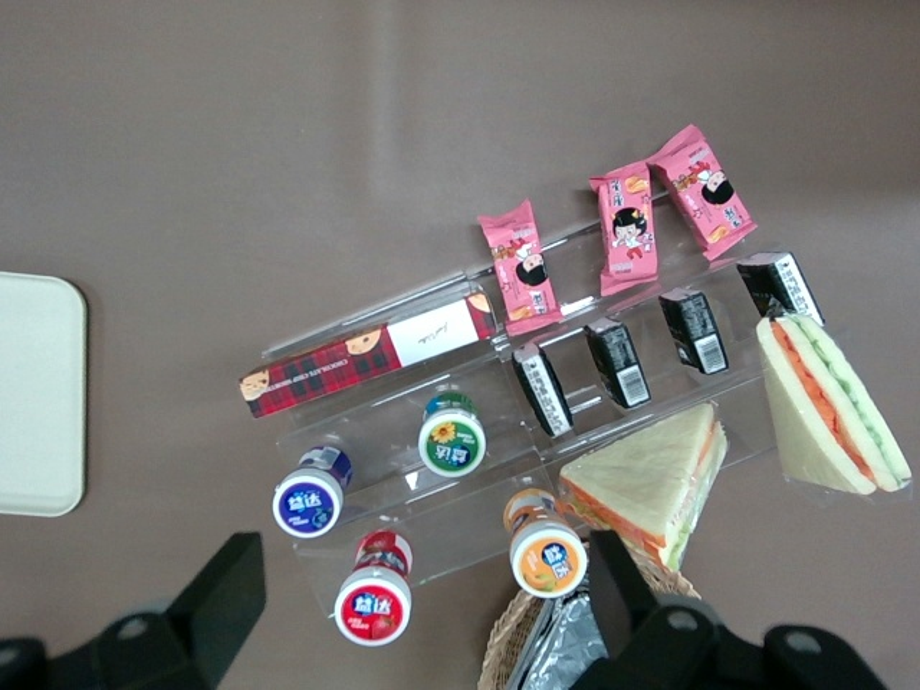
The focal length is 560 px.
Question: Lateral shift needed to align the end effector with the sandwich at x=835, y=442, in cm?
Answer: right by 27.8

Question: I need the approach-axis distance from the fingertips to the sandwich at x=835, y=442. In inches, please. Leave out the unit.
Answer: 9.6

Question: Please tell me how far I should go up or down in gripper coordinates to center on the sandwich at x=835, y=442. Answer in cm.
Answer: down by 4.8

